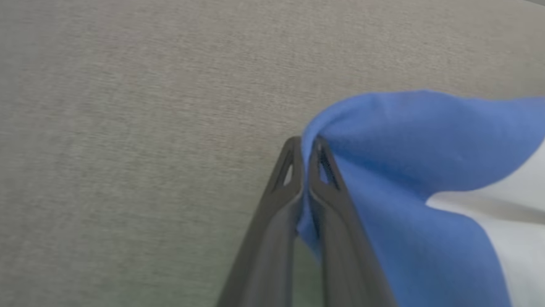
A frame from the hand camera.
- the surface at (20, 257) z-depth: 13 cm
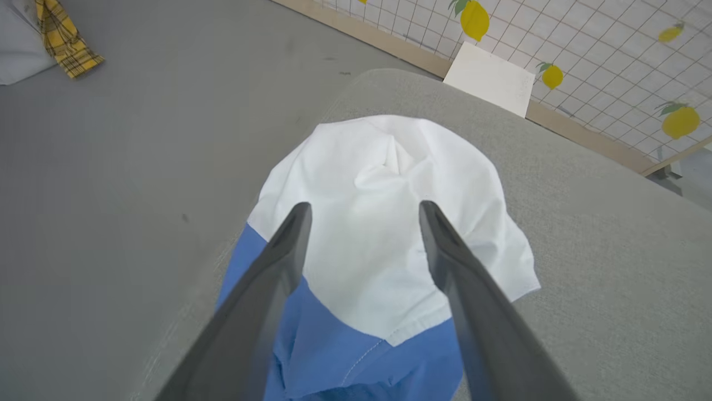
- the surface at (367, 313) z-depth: 16 cm
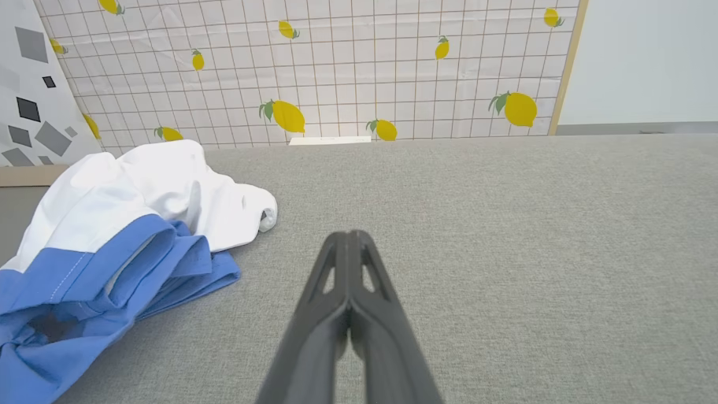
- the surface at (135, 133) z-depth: 104 cm
